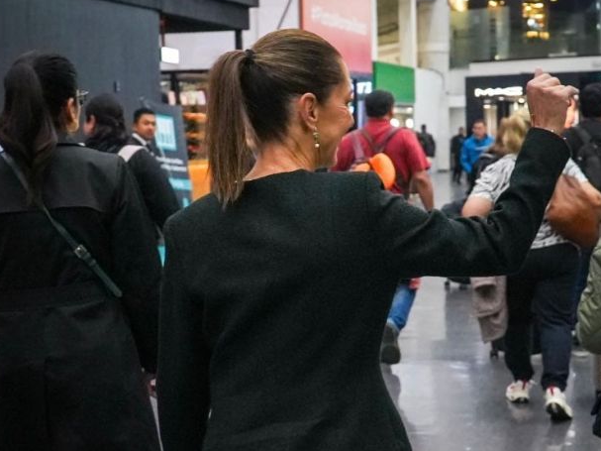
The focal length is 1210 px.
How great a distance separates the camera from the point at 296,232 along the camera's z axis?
227 cm

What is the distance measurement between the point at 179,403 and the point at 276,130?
581mm

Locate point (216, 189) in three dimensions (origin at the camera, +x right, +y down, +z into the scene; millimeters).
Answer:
(-162, -69, 2343)

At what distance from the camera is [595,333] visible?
368cm

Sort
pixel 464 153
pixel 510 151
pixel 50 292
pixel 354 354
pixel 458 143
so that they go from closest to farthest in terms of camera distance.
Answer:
1. pixel 354 354
2. pixel 50 292
3. pixel 510 151
4. pixel 464 153
5. pixel 458 143

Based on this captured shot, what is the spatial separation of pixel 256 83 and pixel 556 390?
511 centimetres

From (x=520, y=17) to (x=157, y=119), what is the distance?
24.1 meters

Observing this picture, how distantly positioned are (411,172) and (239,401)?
22.8ft

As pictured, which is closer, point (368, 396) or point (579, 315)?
point (368, 396)

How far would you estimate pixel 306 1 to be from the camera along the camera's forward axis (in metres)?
21.6

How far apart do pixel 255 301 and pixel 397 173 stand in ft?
22.8

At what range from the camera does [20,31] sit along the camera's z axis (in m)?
13.6

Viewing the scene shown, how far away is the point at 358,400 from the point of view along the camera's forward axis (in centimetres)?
229

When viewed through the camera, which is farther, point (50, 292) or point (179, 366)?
point (50, 292)

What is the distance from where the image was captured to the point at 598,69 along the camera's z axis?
32850 millimetres

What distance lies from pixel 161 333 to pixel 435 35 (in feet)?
151

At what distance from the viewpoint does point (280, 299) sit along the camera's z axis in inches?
89.7

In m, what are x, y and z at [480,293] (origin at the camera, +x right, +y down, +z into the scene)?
(1.07, 0.40, 7.18)

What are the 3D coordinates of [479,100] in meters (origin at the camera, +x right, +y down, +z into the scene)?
(4.28, -2.98, 28.92)

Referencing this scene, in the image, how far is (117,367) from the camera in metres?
3.72

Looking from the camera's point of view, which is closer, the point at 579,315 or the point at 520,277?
the point at 579,315

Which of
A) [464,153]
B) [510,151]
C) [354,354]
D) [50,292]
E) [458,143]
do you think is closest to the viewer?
[354,354]

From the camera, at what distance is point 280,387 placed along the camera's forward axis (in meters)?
2.28
